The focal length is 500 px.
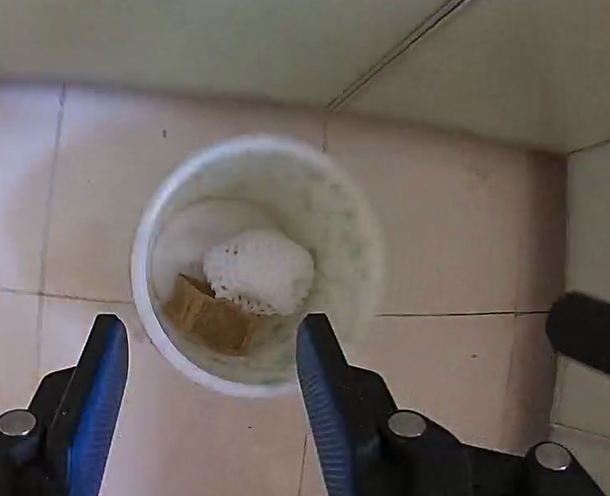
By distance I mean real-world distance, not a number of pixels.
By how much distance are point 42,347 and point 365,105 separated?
1.318ft

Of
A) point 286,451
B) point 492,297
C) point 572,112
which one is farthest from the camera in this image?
point 492,297

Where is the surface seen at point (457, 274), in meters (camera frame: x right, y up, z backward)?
(0.185, -0.034, -0.587)

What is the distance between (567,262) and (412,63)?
363 millimetres

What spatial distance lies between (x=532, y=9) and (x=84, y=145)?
421 millimetres

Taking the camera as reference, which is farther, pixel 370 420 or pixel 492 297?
pixel 492 297

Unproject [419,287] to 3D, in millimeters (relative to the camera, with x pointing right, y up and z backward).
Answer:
(133, -46, -570)

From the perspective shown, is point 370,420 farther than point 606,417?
No

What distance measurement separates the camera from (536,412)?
2.054 feet

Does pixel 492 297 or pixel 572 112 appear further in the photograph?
pixel 492 297

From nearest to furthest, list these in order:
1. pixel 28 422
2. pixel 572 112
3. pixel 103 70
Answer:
pixel 28 422 → pixel 103 70 → pixel 572 112

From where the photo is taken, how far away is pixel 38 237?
1.460 feet

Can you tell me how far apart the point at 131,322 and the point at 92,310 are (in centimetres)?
4.0

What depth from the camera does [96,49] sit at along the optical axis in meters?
0.346

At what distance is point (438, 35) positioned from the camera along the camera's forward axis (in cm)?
32.3

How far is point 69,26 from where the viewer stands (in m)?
0.305

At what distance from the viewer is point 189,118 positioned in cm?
49.8

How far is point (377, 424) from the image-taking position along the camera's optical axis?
0.081 metres

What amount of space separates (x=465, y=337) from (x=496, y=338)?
2.04 inches

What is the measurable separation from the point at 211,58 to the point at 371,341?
0.341 meters

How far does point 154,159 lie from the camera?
19.14 inches

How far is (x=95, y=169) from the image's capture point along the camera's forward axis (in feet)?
1.529

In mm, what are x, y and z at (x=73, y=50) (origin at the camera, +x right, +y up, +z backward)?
(-180, 157, -345)
